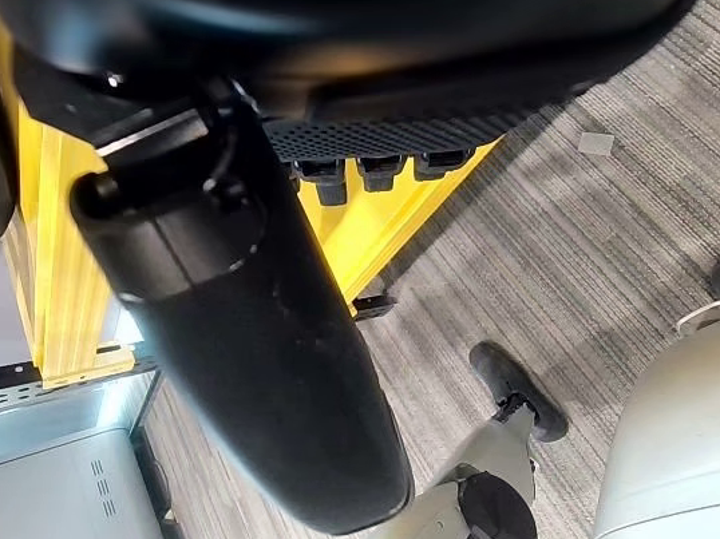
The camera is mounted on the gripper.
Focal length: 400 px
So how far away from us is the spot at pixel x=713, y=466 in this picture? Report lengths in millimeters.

Roughly 163 mm.

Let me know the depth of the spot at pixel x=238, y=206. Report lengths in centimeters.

Roughly 6.1 cm.

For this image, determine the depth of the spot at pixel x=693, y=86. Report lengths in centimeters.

Roughly 54.8 cm.

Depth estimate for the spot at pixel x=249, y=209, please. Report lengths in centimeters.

Roughly 6.3 cm.

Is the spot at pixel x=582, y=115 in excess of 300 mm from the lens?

Yes.

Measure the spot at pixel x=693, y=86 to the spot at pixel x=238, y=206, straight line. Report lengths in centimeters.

Roughly 68.9 cm.

